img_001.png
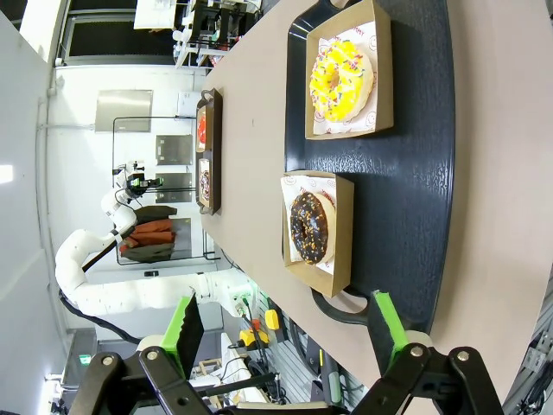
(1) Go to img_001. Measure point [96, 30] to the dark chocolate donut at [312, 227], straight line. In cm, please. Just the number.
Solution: 479.9
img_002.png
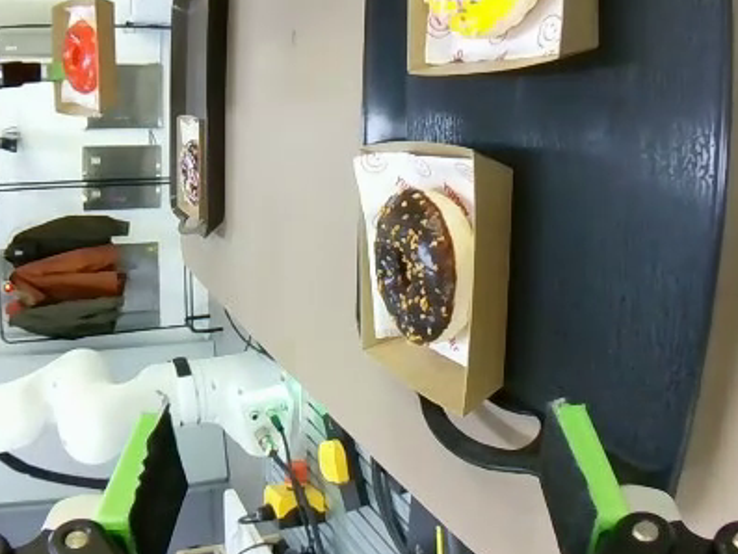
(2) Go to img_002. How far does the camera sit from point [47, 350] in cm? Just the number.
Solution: 404.1
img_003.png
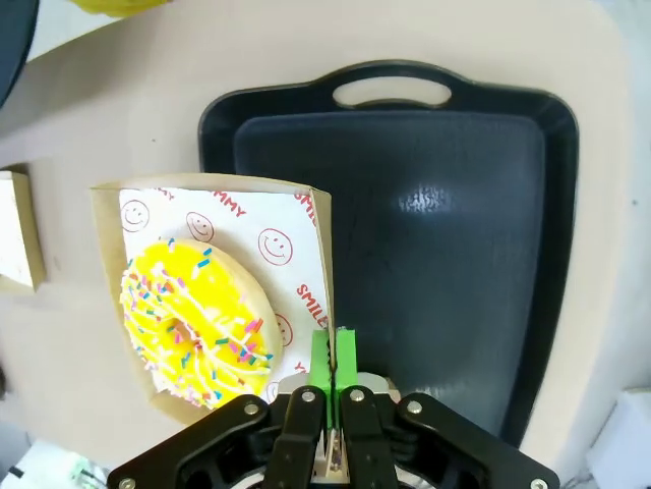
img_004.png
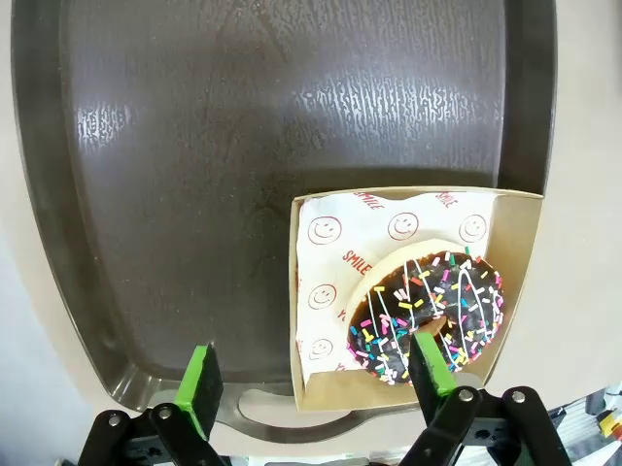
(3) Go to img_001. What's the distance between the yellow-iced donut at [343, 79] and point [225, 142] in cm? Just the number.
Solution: 60.4
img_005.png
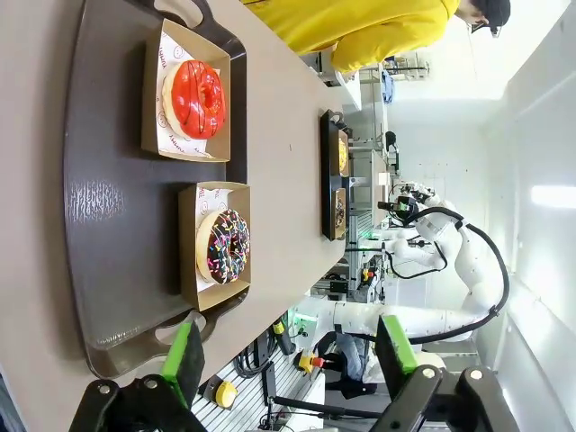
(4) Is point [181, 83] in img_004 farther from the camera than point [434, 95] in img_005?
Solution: No
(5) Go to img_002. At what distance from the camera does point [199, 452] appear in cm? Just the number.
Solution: 477.3
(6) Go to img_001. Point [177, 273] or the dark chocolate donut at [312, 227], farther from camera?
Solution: point [177, 273]
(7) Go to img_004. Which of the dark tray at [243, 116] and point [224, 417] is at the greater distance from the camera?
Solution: point [224, 417]
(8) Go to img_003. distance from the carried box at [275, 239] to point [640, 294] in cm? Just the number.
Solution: 158.4
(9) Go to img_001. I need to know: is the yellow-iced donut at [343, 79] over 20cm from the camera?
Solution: Yes
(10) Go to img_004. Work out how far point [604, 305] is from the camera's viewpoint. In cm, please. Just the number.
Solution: 23.8
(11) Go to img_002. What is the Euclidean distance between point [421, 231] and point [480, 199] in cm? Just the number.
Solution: 5.4
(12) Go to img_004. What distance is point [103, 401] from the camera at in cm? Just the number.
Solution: 26.1
